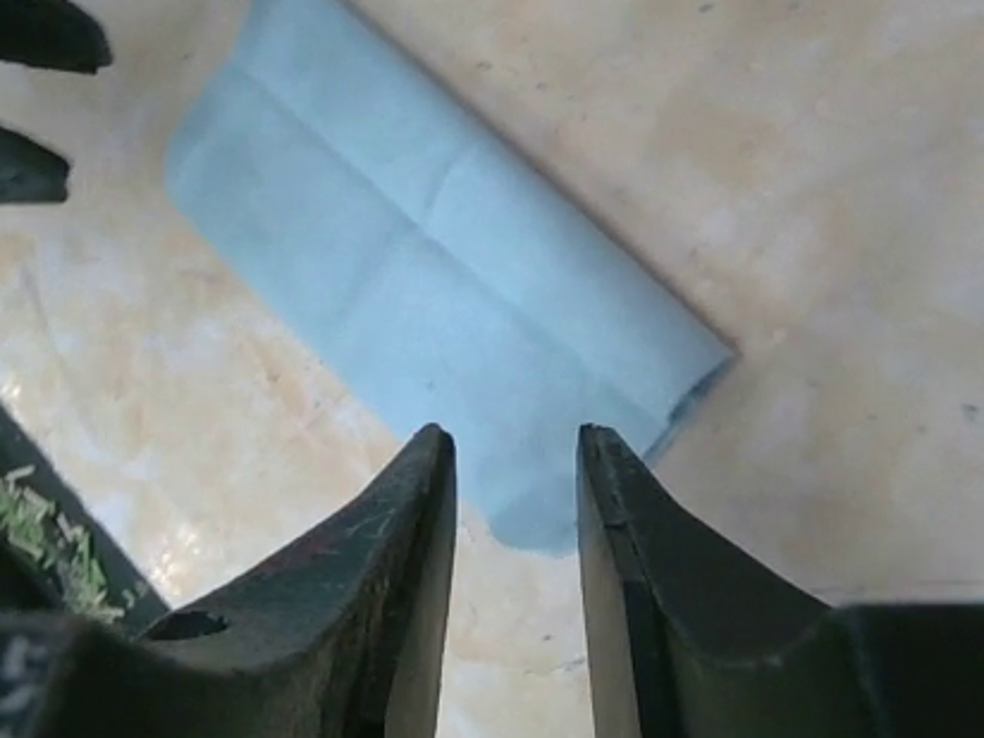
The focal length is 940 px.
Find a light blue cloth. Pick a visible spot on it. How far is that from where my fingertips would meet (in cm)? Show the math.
Where the fingertips would meet: at (521, 443), depth ≈ 14.9 cm
Light blue cloth: at (452, 285), depth ≈ 20.0 cm
Ahead = object depth − fingertip depth = 20.0 − 14.9 = 5.1 cm
Right of the fingertips ≈ -1.6 cm
Down from the fingertips ≈ -2.7 cm
Total distance = √(ahead² + right² + down²) = √(5.1² + (-1.6)² + (-2.7)²) = 6.0 cm
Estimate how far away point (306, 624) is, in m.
0.07
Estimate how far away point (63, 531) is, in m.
0.26
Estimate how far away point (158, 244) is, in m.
0.23
